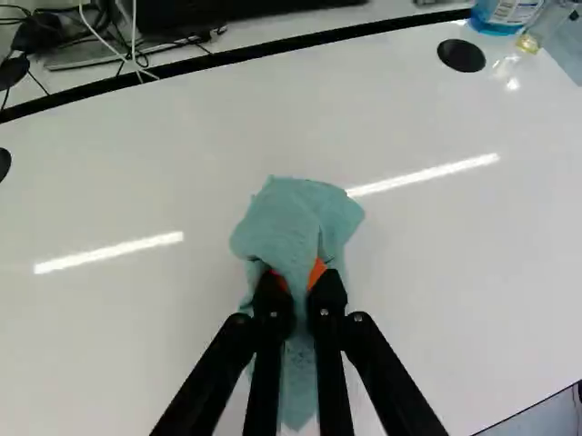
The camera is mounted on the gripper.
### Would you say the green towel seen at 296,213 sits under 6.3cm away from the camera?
No.

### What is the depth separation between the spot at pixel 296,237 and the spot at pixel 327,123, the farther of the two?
About 20.5cm.

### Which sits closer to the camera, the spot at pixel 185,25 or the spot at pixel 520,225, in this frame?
The spot at pixel 520,225.

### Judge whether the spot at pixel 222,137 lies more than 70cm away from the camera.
No.

